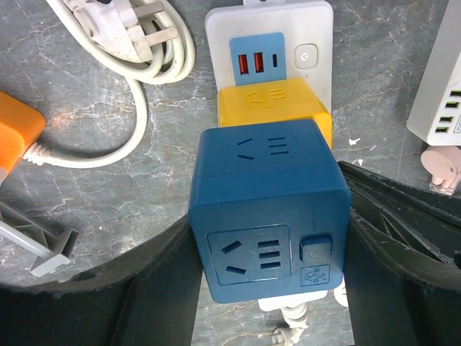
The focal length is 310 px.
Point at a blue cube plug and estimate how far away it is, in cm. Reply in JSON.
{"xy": [269, 212], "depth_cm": 11.2}
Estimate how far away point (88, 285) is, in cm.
6.1
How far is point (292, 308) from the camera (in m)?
0.36
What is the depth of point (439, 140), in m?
0.27
